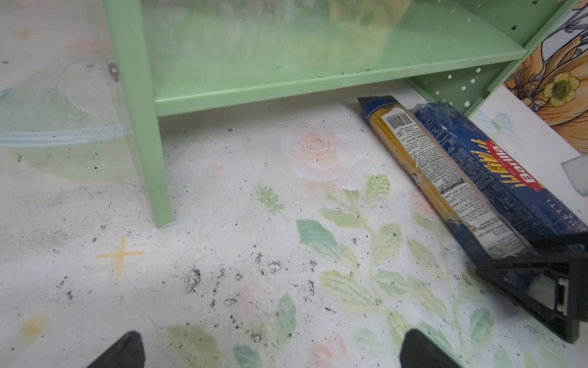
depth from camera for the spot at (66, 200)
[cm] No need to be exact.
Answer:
About 21 centimeters
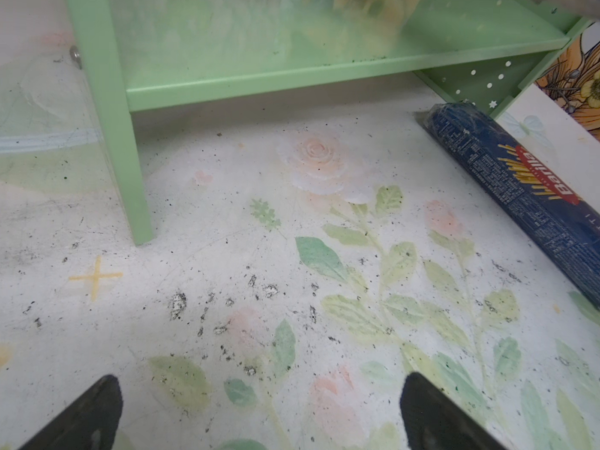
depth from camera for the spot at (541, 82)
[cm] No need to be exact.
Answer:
About 71 centimeters
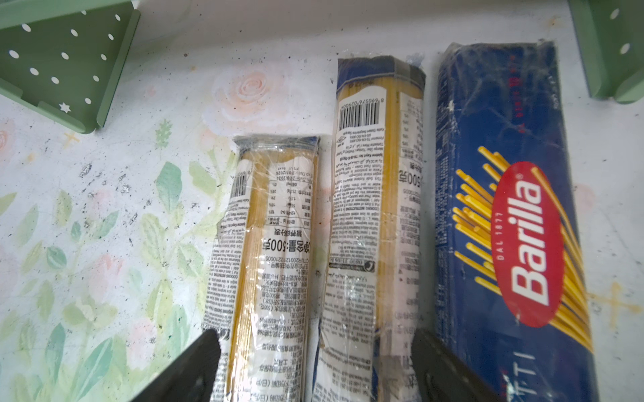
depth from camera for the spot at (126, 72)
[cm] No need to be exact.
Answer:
About 29 centimeters
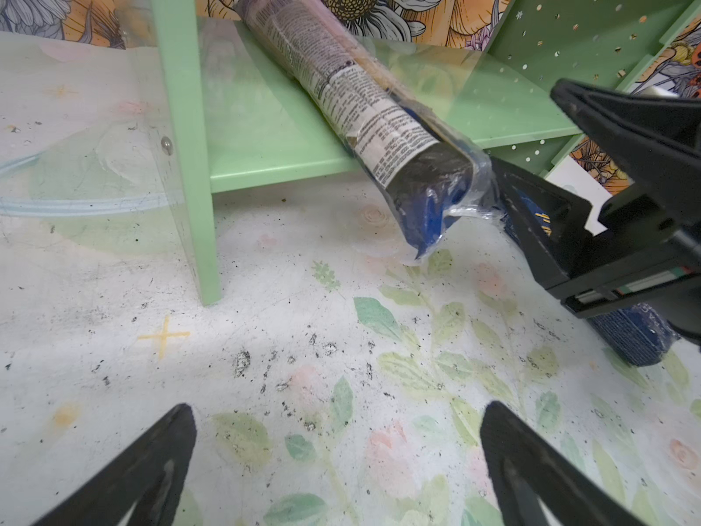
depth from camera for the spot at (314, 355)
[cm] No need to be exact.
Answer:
About 24 centimeters
